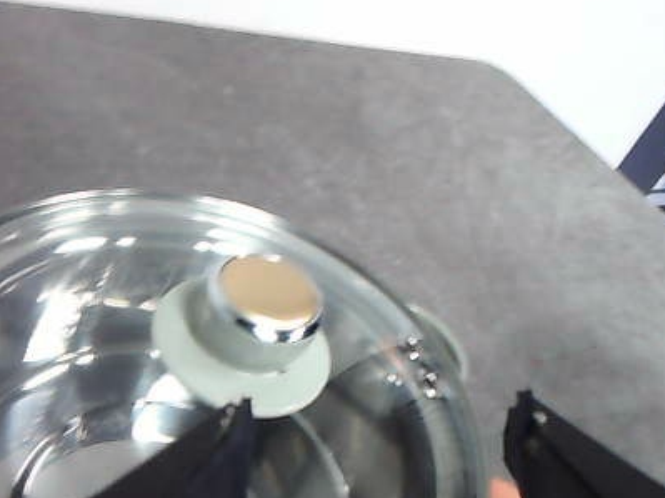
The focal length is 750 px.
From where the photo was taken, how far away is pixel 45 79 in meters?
0.676

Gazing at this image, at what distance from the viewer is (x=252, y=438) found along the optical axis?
0.369 feet

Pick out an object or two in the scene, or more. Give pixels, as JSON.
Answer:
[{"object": "lid", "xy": [170, 400]}]

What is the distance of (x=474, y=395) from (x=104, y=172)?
33.8 cm

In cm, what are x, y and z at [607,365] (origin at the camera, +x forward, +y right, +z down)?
(68.1, 25.3, 10.8)

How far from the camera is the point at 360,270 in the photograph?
410 mm

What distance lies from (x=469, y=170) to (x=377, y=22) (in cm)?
27.4

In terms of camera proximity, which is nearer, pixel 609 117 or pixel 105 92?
pixel 105 92

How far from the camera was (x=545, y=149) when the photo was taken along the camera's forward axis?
1022 mm

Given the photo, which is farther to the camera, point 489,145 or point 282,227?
point 489,145

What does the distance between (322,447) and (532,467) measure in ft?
1.054

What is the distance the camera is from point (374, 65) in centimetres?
100.0

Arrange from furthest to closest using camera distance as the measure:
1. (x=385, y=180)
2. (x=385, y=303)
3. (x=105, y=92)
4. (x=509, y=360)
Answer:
(x=385, y=180) > (x=105, y=92) > (x=509, y=360) > (x=385, y=303)

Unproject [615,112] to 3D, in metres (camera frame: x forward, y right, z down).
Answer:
(1.526, 0.580, -0.280)

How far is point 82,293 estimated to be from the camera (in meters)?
0.356

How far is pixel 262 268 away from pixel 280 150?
0.468 metres

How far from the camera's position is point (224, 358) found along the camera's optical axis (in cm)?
27.6

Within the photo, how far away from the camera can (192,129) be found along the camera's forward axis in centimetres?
71.0
